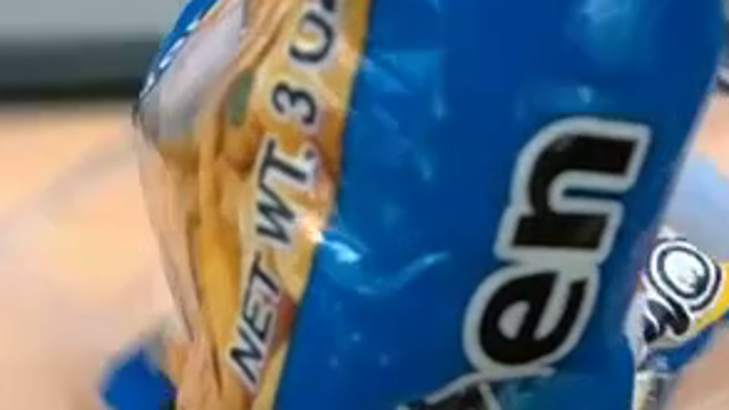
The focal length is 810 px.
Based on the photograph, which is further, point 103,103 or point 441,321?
point 103,103

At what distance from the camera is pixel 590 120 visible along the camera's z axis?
5.5 cm

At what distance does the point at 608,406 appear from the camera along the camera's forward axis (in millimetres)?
62

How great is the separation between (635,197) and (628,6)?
13 mm

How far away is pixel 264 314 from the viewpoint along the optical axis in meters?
0.061

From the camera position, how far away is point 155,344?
23.9 centimetres

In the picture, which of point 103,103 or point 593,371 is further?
point 103,103

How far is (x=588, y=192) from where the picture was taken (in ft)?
0.186

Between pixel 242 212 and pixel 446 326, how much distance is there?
1.8 cm

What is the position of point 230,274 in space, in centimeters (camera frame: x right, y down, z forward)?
(-1.1, 0.6, 6.4)

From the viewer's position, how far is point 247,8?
0.068 m

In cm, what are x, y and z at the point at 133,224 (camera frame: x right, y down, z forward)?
(-8.0, 0.7, 27.2)

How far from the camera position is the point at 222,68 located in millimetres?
67

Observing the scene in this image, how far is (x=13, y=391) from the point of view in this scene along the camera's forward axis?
233 mm

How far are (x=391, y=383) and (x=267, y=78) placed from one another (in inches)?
0.97

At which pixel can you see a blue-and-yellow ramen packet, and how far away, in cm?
(441, 217), 5.6 cm

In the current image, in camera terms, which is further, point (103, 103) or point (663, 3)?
point (103, 103)
